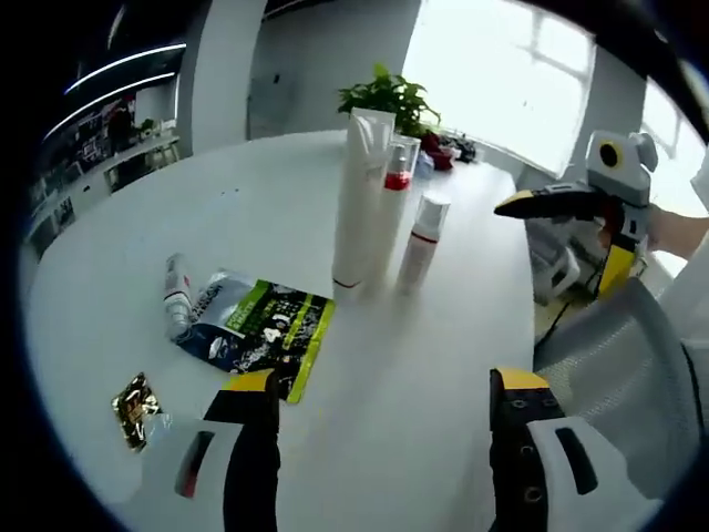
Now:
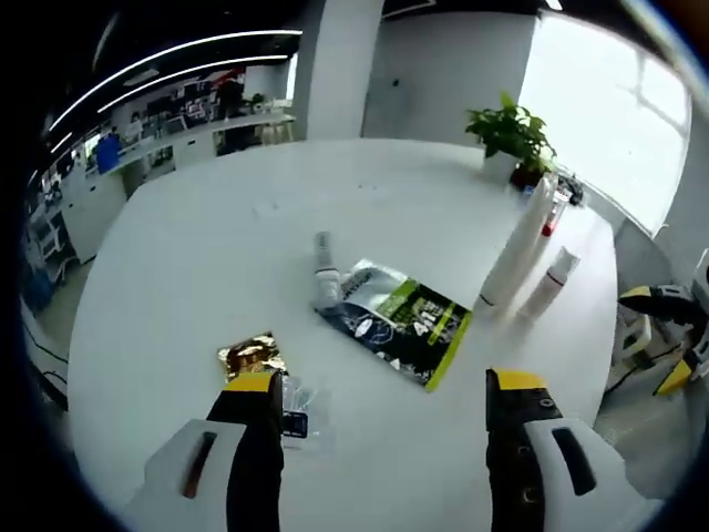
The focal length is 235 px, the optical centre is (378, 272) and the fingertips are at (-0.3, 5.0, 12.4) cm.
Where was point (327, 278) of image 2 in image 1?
[172, 303]
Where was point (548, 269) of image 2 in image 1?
[413, 229]
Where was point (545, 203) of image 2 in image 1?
[373, 149]
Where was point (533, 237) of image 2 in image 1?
[369, 193]
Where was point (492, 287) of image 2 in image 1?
[342, 266]
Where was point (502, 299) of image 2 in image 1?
[362, 277]
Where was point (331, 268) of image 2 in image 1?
[176, 292]
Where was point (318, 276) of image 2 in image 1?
[165, 304]
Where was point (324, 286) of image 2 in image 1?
[171, 313]
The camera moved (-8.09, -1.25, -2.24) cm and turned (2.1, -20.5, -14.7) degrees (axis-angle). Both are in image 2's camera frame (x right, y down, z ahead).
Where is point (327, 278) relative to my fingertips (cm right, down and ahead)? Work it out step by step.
Match in image 1: (172, 303)
Lens distortion: too large to triangulate
Estimated depth ~ 24.7 cm
Right of the camera = (x - centre x) * depth / focal length = (327 - 378) * 24.7 / 235 = -5.4 cm
Down from the camera = (y - centre y) * depth / focal length = (278 - 272) * 24.7 / 235 = 0.6 cm
Offset = (right, down, depth) - fingertips = (-5.4, 0.6, 24.7) - (-0.3, 5.0, 12.4) = (-5.1, -4.4, 12.3) cm
Between the fingers? no
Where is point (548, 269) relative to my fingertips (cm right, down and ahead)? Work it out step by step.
Match in image 1: (413, 229)
Lens distortion: too large to triangulate
Estimated depth ~ 22.1 cm
Right of the camera ~ 19.9 cm
Down from the camera ~ -0.3 cm
Offset = (right, down, depth) - fingertips = (19.9, -0.3, 22.1) - (-0.3, 5.0, 12.4) = (20.2, -5.3, 9.7) cm
Between the fingers? no
